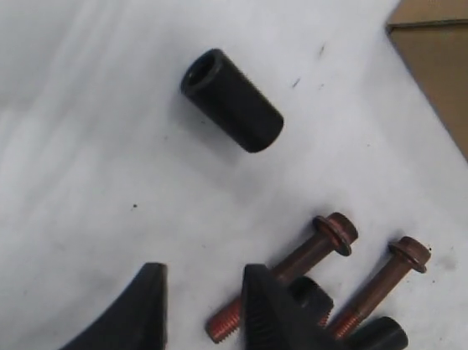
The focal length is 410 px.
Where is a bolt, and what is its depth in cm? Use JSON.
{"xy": [411, 254], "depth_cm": 19.9}
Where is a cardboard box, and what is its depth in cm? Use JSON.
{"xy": [428, 29], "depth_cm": 15.5}
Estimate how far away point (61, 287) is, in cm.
13.8
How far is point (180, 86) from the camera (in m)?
0.13
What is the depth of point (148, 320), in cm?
8.6
